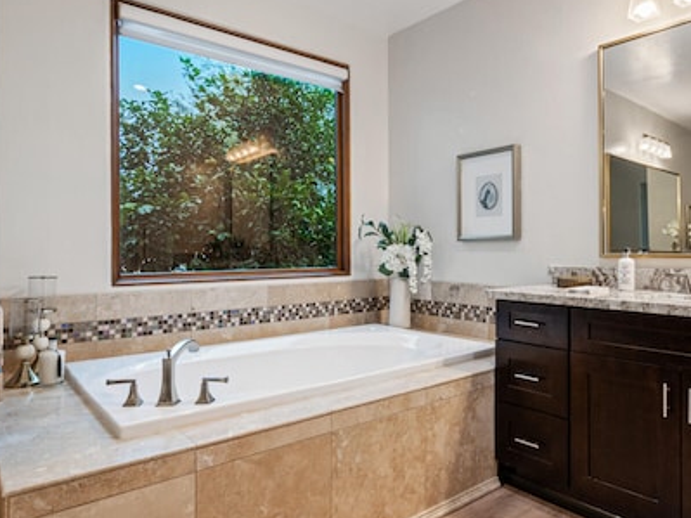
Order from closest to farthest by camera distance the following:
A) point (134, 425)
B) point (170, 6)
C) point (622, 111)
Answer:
point (134, 425) → point (622, 111) → point (170, 6)

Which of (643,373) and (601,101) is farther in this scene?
(601,101)

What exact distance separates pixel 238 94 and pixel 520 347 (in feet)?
7.38

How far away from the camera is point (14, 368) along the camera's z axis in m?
2.40

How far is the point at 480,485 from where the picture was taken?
234 cm

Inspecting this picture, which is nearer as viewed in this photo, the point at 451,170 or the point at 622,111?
the point at 622,111

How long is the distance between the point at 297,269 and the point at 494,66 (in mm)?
1780

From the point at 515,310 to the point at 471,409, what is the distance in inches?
19.7

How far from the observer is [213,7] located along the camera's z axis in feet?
9.92

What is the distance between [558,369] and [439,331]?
1301 mm

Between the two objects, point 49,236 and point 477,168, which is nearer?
point 49,236

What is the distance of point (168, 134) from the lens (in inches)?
118

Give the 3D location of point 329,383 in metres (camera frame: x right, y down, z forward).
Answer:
(-0.05, 0.50, 2.04)

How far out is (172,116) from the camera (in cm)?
301

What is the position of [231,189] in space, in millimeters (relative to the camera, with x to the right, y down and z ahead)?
(-680, -421, 3203)

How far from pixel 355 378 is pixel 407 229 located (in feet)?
5.26

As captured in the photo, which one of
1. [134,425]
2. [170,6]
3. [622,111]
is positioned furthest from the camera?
[170,6]

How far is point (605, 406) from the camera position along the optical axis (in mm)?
1939

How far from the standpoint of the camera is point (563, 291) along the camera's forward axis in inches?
85.8

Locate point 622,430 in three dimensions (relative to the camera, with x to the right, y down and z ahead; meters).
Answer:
(1.08, 0.67, 1.88)

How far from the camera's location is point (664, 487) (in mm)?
1753

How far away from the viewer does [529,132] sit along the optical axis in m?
2.85

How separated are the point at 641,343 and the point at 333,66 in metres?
2.63
